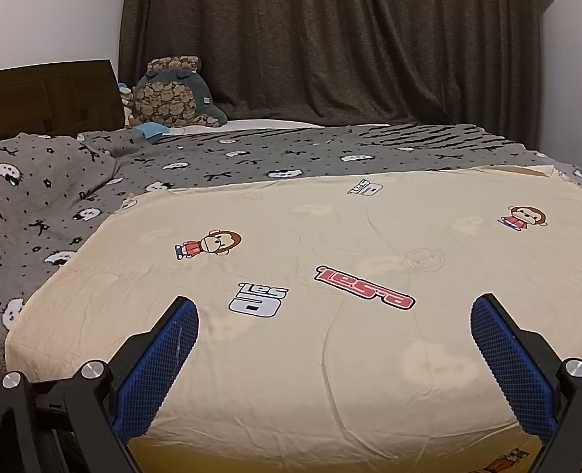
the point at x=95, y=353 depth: 33.6 centimetres
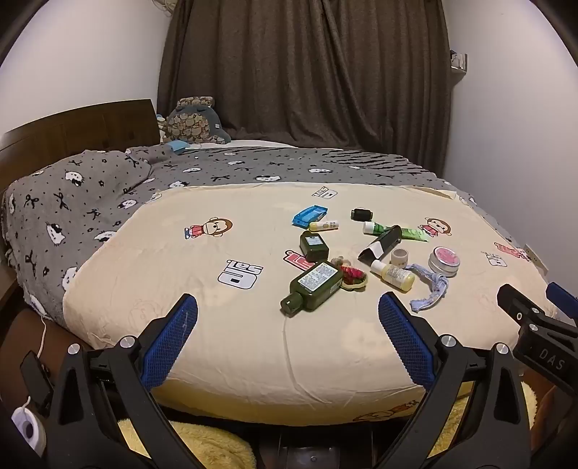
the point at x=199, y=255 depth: 40.5 centimetres
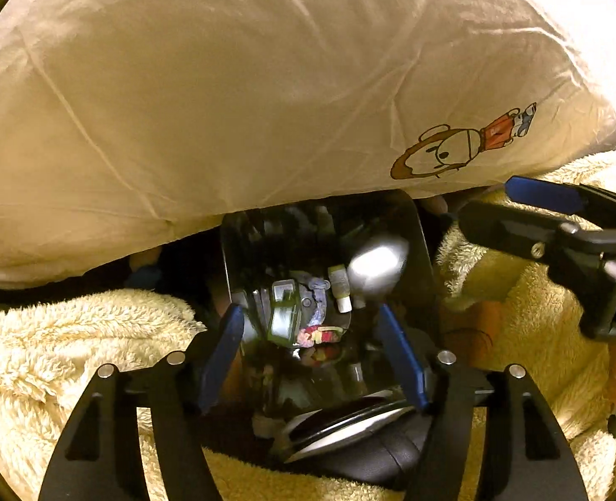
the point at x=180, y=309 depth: 25.9 centimetres
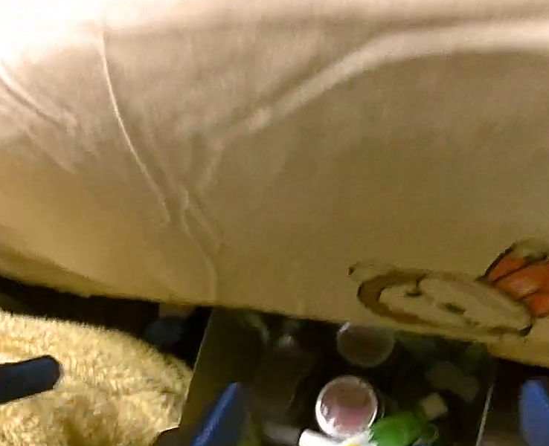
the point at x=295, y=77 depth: 8.9 centimetres
